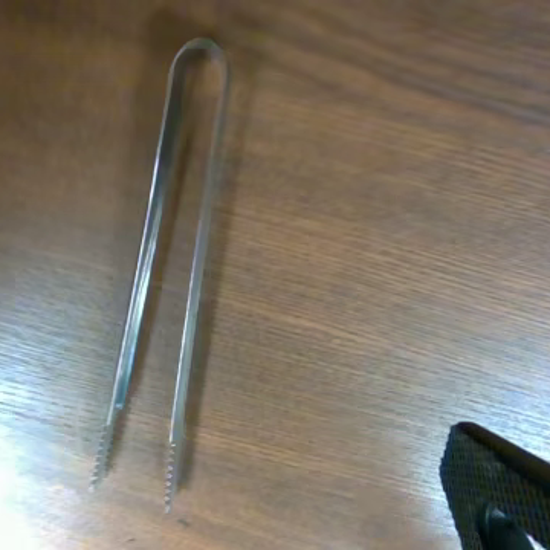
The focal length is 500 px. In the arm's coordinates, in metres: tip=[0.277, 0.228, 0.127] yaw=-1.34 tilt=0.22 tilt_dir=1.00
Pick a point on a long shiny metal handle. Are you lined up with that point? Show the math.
Long shiny metal handle: at (199, 45)
Going straight down, the gripper lands at: (257, 263)
Offset right in the image ≈ -0.027 m
Offset up in the image ≈ 0.092 m
Image right, in the arm's axes = (cos(yaw), sin(yaw)) = (cos(-1.34), sin(-1.34)) = (0.229, -0.973)
Image up, in the arm's axes = (-sin(yaw), cos(yaw)) = (0.973, 0.229)
Move = offset right * image right + offset up * image up = -0.027 * (0.229, -0.973) + 0.092 * (0.973, 0.229) = (0.083, 0.047) m
New position = tip + move = (0.277, 0.228) + (0.083, 0.047) = (0.360, 0.275) m
Length of the move = sqrt(0.083^2 + 0.047^2) = 0.095 m
Lined up (within 0.02 m)? 0.095 >= 0.02, so no
